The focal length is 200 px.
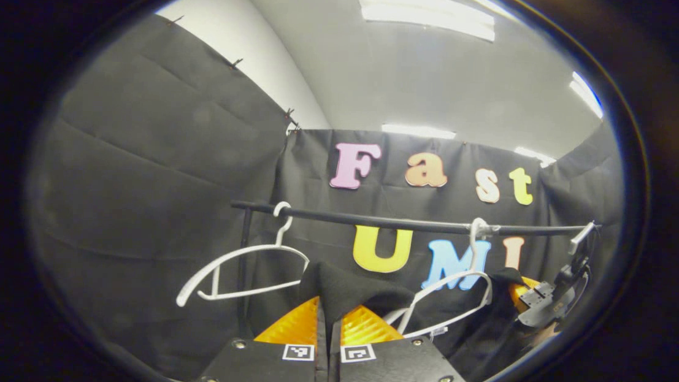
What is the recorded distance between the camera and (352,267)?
3.046 ft

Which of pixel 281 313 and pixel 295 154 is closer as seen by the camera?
pixel 281 313

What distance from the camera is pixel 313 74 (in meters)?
2.235

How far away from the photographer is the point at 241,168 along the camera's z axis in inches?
38.96

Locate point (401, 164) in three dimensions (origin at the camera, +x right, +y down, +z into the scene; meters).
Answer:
(0.385, -0.191, 1.161)

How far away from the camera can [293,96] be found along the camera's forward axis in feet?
6.443

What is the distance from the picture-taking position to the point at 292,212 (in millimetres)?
357

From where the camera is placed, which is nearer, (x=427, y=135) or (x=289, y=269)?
(x=289, y=269)

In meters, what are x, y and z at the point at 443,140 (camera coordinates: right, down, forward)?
(0.692, -0.387, 1.135)

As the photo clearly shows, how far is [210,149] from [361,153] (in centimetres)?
89.8

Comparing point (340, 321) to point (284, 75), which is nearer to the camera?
point (340, 321)

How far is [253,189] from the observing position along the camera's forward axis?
1073mm

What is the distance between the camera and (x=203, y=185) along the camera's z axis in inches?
28.95

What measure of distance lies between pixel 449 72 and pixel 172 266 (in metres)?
3.021

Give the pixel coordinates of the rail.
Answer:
(402, 222)

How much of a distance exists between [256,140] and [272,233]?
661mm

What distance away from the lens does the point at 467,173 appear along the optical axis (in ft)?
3.146

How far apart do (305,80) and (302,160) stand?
6.216 ft
